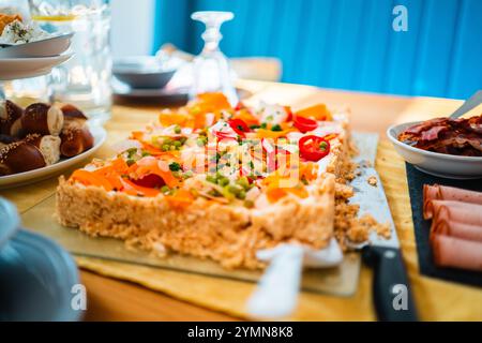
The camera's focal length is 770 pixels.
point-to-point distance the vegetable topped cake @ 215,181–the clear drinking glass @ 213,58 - 44.1 cm
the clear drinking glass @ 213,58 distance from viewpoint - 111.9 cm
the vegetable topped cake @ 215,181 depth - 71.4 cm
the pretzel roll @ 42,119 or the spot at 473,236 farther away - the pretzel roll @ 42,119
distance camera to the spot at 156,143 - 84.7 cm
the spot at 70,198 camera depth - 68.9 cm
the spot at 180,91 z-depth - 117.5 cm
